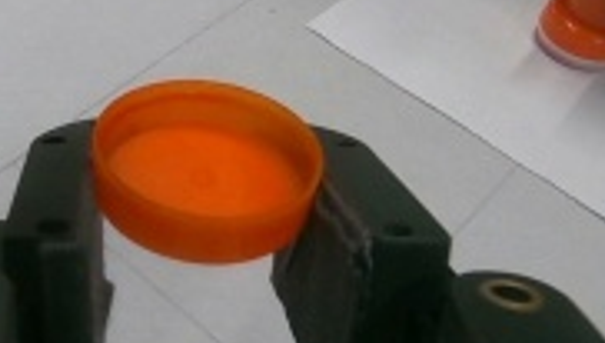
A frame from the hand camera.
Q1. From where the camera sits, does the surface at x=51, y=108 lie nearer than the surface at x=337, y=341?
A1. no

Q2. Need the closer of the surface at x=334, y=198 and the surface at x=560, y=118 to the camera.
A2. the surface at x=334, y=198

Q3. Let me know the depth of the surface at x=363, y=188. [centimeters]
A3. 9.2 centimeters

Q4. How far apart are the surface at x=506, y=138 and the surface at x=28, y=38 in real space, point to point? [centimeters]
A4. 13.6 centimeters

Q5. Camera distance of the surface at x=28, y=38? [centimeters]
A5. 20.4 centimeters

